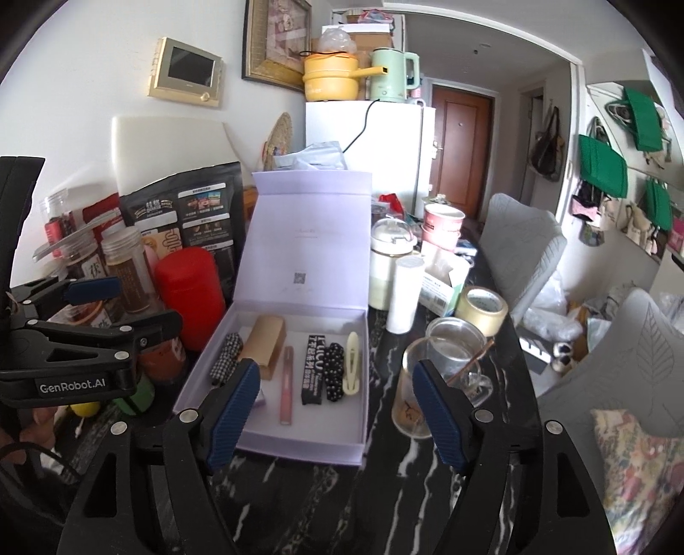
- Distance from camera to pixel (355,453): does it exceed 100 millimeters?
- yes
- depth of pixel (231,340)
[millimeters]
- It's roughly 372 millimeters from the lens.
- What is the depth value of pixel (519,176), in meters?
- About 2.249 meters.
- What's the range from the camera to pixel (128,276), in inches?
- Around 9.9 inches.
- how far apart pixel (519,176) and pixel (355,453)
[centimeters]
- About 323.4 centimeters, straight-line.
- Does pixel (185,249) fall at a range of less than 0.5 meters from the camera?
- yes
